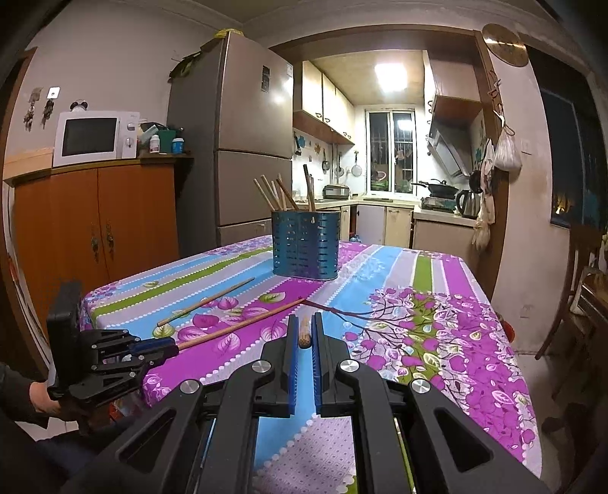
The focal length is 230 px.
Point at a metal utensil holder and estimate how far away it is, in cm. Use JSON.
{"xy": [304, 237], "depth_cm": 46.4}
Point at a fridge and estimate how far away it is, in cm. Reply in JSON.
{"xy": [233, 107], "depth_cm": 88.6}
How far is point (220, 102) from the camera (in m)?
0.828
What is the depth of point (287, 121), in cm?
122.1
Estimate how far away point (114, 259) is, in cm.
76.2
